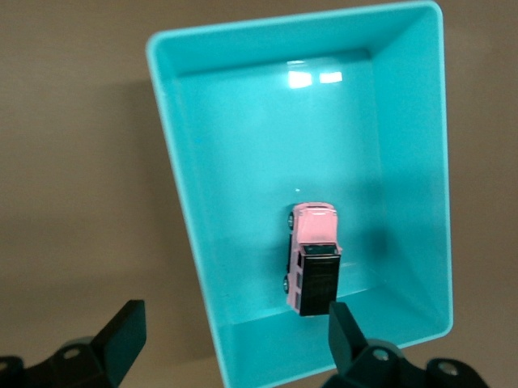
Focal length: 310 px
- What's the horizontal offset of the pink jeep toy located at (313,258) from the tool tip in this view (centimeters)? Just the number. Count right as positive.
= 6.9
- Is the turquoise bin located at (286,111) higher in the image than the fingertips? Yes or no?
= Yes.
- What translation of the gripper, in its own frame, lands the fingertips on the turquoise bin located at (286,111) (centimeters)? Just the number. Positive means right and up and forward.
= (4.2, 13.1, 20.3)
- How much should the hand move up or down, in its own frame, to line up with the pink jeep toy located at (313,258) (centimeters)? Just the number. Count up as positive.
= -2.9
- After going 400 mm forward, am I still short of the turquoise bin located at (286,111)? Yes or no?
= No.
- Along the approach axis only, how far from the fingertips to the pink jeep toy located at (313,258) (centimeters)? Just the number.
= 17.2
